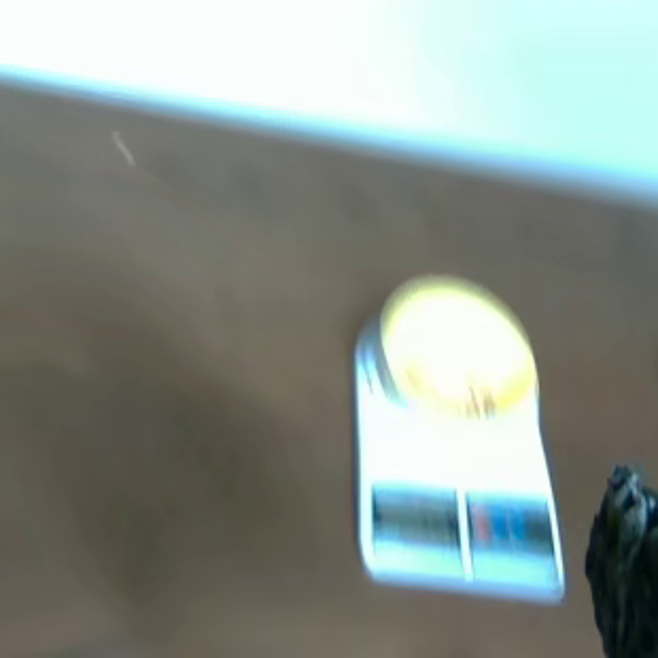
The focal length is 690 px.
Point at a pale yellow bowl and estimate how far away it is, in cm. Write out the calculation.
Pixel: (453, 338)
Endpoints: (383, 347), (529, 347)
Apparent span = 529 - 383 = 146 px
True span ≈ 11.7 cm
Depth = focal length · true span / apparent span = 690 · 11.7 / 146 = 55.3 cm
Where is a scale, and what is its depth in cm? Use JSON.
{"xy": [457, 527], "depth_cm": 50.1}
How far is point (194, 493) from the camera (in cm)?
49.5
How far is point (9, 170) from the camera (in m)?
0.662
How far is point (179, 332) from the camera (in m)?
0.583
